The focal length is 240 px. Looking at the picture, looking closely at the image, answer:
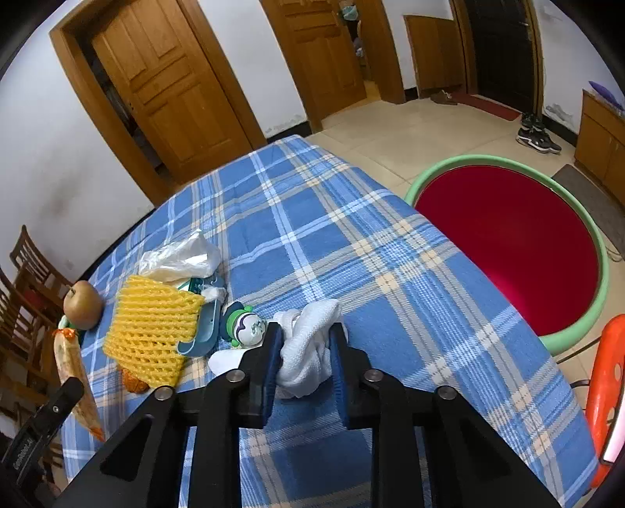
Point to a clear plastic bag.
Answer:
[180, 258]

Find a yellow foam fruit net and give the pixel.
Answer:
(152, 328)

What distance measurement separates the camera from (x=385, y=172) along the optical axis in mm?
1132

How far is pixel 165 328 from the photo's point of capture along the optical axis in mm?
160

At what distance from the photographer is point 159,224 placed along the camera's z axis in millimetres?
321

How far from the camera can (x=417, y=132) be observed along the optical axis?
130.8cm

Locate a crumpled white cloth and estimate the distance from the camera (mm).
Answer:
[308,347], 106 mm

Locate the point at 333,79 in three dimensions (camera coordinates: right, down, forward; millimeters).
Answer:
(233, -1679, 1678)

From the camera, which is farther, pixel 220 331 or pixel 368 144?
pixel 368 144

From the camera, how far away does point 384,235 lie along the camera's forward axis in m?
0.18

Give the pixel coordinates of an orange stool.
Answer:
(609, 371)

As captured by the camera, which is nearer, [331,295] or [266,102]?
[331,295]

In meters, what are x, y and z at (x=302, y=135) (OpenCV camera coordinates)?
(-0.037, -1.011, 1.664)

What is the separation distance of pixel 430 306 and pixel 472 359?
0.145ft

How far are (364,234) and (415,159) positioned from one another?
4.034ft

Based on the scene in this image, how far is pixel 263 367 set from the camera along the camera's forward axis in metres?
0.08

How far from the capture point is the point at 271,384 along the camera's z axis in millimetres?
83

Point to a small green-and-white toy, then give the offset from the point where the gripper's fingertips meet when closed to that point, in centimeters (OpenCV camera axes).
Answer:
(243, 324), offset (-3.9, -0.2, 1.0)

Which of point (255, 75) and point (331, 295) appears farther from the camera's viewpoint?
point (255, 75)

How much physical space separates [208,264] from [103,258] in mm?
2221

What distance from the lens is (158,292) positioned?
0.546 ft

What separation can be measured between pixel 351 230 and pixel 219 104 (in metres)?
1.85
